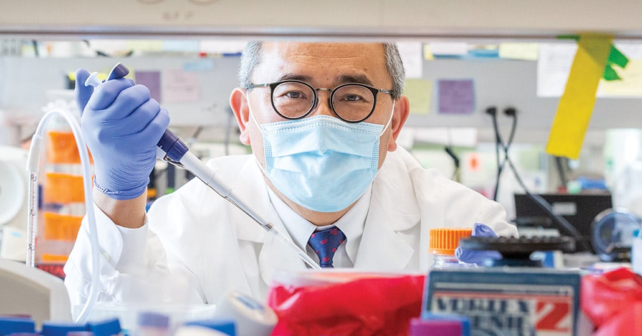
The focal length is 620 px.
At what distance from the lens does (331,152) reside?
1306 millimetres

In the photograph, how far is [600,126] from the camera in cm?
210

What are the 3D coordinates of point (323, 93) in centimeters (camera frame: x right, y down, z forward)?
(0, -16, 133)

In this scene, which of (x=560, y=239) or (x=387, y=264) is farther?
(x=387, y=264)

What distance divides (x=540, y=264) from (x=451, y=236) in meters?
0.22

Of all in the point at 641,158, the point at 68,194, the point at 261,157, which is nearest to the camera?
the point at 261,157

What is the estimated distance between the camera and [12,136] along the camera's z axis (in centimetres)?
225

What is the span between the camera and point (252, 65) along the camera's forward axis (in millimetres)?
1464

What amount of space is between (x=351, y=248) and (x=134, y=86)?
69 cm

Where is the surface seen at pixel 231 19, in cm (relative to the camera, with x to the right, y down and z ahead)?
(-9, -15, 64)

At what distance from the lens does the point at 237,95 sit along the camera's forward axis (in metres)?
1.58

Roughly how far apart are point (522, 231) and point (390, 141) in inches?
41.8

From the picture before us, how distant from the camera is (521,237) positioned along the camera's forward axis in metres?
0.64

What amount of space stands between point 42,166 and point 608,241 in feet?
6.98

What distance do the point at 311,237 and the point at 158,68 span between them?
1.02 m

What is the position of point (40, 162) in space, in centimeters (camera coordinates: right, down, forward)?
(-88, -2, 195)

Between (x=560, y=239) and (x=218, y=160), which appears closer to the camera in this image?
(x=560, y=239)

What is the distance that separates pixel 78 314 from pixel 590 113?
86cm

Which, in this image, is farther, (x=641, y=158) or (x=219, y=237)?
(x=641, y=158)

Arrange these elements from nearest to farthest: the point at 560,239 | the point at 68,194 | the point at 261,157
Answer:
1. the point at 560,239
2. the point at 261,157
3. the point at 68,194

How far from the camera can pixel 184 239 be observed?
1.40m

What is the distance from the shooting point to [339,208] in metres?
1.41

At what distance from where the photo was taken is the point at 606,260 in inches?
91.5
